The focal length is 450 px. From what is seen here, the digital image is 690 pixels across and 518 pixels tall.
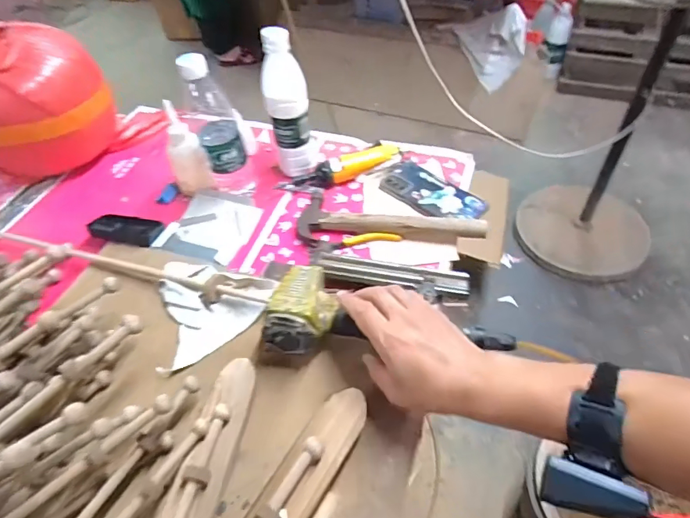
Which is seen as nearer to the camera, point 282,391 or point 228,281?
point 282,391

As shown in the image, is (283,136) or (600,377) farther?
(283,136)

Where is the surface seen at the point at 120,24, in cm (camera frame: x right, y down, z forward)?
(-115.2, -120.3, 231.9)

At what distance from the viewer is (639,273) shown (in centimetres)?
124.6

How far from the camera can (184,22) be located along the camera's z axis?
2122 millimetres

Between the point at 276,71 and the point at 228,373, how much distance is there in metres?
0.403

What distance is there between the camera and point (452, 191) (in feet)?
2.211

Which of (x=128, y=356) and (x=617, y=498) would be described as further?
(x=128, y=356)

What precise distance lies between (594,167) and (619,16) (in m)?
0.644

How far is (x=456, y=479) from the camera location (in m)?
0.985

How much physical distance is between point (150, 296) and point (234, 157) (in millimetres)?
227

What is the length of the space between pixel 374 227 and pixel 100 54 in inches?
93.29

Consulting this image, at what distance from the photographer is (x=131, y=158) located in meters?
0.816

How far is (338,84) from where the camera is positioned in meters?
2.053

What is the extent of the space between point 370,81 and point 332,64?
0.192 metres

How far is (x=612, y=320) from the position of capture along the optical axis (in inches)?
46.25

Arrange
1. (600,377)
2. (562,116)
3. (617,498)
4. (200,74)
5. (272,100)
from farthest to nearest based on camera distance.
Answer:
(562,116), (272,100), (200,74), (600,377), (617,498)

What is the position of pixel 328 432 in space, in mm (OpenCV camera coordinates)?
(-16, 170, 439)

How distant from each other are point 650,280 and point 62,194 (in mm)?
1416

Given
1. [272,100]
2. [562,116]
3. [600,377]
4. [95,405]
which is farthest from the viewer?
[562,116]

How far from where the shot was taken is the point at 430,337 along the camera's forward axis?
41.2cm

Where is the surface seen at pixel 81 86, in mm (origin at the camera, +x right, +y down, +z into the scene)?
(-418, -274, 722)

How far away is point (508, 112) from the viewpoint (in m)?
1.558
